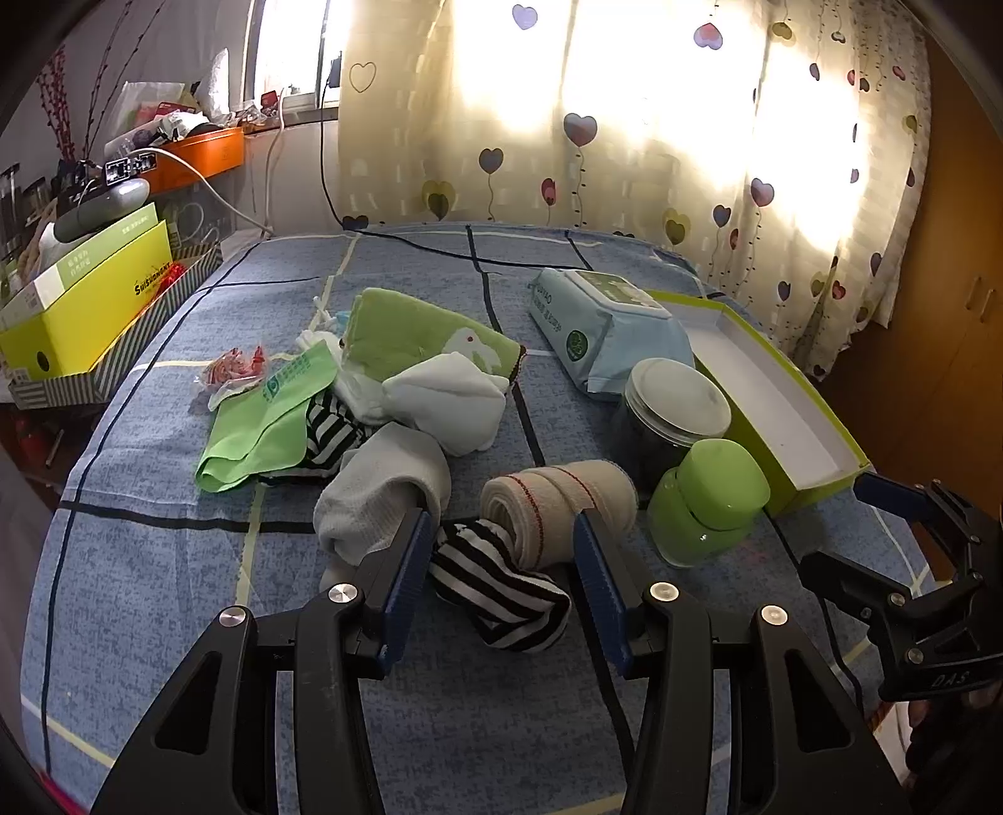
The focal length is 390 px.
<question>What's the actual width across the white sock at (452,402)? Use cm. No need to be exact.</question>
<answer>I'd say 6 cm.</answer>
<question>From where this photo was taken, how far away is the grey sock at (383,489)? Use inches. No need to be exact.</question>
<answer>Maybe 6 in.</answer>
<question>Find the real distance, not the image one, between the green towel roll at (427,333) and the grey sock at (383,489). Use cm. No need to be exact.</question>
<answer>Somewhere around 11 cm.</answer>
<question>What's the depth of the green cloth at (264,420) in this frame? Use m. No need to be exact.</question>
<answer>That's 0.21 m.</answer>
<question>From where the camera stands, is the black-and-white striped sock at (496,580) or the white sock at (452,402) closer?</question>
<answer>Going with the black-and-white striped sock.</answer>
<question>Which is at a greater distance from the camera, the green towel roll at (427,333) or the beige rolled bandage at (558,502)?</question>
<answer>The green towel roll is further.</answer>
